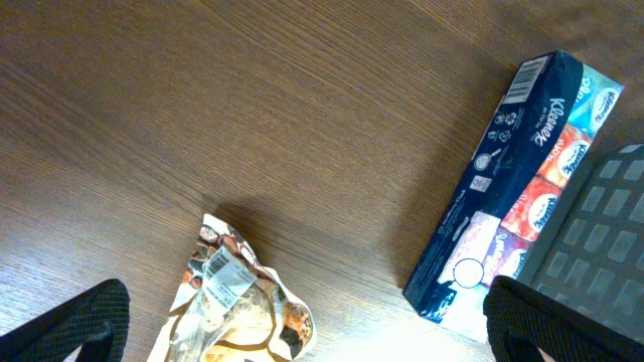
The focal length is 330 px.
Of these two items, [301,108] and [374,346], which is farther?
[374,346]

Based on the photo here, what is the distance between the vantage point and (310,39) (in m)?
0.300

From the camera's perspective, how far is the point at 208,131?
29.7 cm

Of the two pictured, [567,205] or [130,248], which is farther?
[567,205]

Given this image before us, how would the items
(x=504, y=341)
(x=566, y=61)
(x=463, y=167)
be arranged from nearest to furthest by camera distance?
(x=504, y=341) < (x=566, y=61) < (x=463, y=167)

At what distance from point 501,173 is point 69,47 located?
38.8 cm

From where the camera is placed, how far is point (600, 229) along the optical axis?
30.7cm

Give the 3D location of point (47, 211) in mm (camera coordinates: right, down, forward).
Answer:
(-243, 26, 285)

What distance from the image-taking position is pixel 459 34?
0.320m

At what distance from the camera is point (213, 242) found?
0.303 meters

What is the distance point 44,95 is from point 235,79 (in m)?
0.159

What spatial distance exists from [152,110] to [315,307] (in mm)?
244

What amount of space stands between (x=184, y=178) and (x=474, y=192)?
0.271 meters

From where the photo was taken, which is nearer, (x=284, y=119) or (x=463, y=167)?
(x=284, y=119)

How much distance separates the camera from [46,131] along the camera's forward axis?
277 mm

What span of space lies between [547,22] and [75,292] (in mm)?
531

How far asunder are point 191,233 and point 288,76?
0.172 meters

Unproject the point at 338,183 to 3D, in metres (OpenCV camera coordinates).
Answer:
(0.015, 0.001, 0.321)

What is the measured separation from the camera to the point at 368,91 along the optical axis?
31.4 centimetres

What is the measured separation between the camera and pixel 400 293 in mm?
347

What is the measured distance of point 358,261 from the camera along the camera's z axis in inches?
13.20

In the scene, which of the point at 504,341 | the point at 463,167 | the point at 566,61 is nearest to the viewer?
the point at 504,341

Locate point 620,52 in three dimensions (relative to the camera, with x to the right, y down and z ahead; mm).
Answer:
(321, -140, 349)
